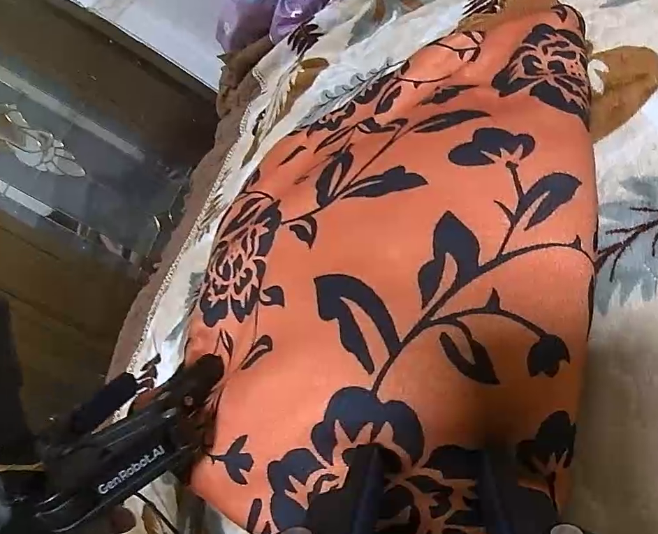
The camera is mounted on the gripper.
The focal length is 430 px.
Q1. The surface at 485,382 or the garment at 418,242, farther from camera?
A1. The garment at 418,242

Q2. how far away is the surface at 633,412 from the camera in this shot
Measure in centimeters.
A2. 10.0 centimeters

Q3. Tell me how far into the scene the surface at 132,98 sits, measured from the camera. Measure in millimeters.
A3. 1048 millimeters

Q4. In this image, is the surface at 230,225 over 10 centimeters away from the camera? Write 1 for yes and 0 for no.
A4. 1

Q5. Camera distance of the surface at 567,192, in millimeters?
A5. 126 millimeters

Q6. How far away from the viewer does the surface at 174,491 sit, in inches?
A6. 11.6 inches

